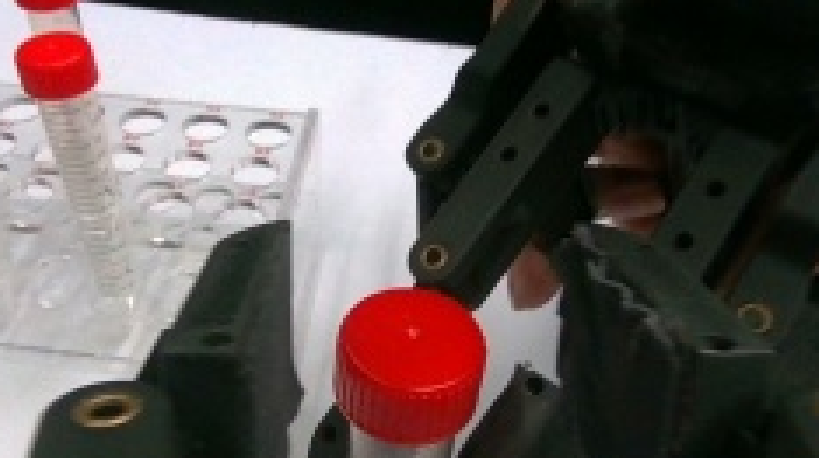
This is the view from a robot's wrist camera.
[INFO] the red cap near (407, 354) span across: 2 centimeters.
